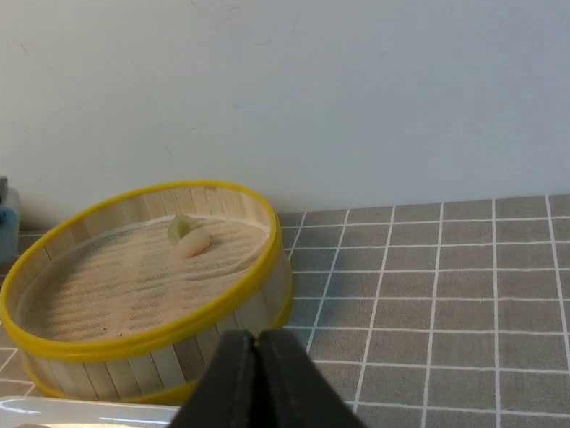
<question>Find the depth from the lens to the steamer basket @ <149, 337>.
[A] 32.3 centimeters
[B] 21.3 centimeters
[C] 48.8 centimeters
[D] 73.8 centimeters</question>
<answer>C</answer>
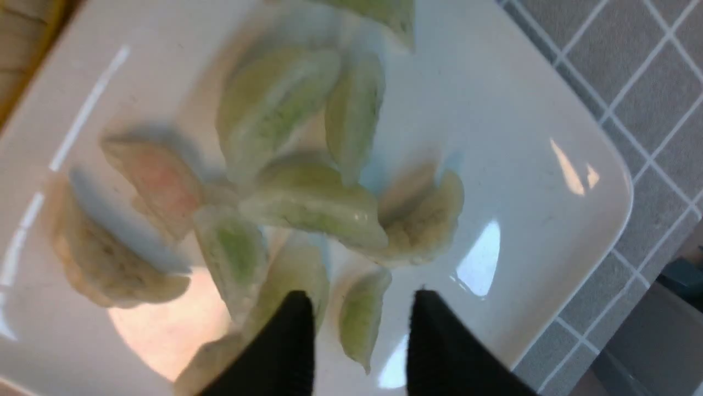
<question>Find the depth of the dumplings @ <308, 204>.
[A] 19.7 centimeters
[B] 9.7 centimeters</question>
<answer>A</answer>
